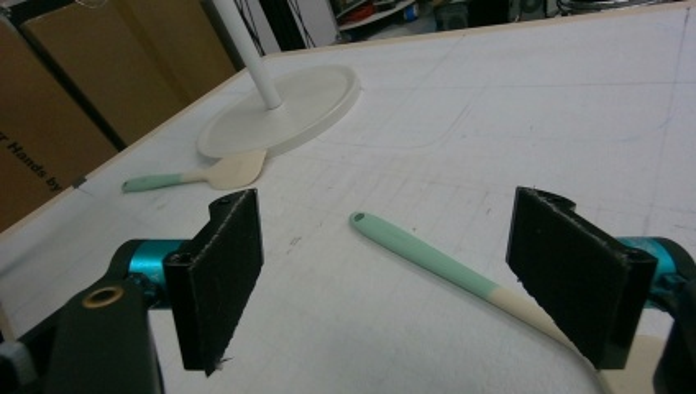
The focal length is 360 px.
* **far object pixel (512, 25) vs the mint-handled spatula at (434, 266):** pixel (512, 25)
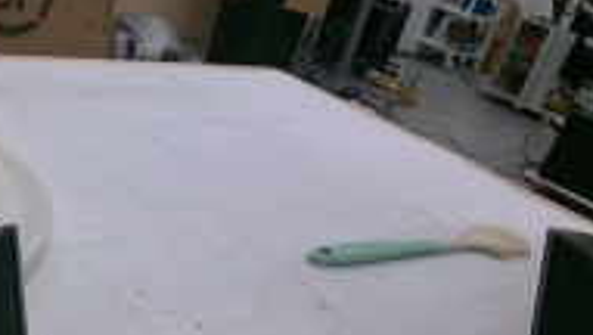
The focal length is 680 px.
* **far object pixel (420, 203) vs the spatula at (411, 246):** pixel (420, 203)
